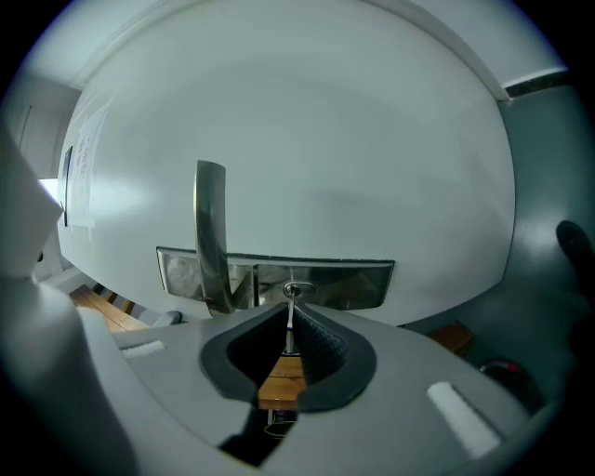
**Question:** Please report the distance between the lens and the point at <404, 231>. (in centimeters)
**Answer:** 17.1 cm

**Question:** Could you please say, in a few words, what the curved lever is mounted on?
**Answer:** A shiny metal plate

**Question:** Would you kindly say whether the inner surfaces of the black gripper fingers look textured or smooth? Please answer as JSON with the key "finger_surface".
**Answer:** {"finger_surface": "textured"}

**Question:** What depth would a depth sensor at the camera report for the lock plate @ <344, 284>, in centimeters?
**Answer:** 16.9 cm

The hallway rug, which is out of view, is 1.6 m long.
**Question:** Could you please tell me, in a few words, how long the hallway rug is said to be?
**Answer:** 1.6 m

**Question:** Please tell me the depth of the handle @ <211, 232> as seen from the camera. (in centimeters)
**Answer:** 9.1 cm

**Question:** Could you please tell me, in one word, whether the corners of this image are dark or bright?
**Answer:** Dark

